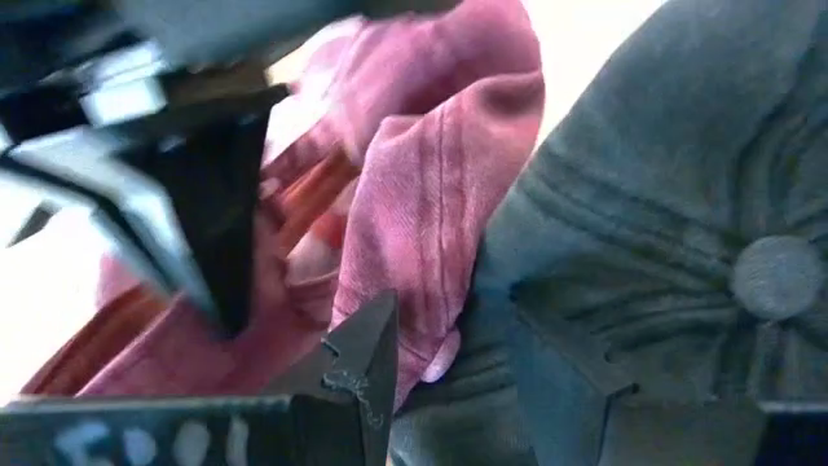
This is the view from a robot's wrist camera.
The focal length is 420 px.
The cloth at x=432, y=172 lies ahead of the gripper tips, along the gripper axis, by 1.4 cm.
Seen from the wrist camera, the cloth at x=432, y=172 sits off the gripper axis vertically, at 3.3 cm up.
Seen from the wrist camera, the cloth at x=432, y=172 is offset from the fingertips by 0.6 cm to the left.
